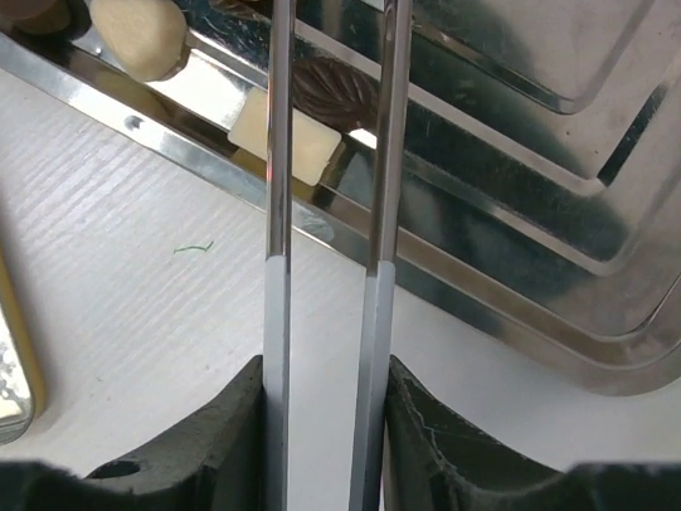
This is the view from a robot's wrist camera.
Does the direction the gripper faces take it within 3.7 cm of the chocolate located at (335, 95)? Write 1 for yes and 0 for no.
1
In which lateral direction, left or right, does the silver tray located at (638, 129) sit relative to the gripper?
Looks like right.
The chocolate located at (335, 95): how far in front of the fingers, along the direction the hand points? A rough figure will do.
Approximately 4 in.
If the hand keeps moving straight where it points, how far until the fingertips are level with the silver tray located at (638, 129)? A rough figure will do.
Still 4 in.
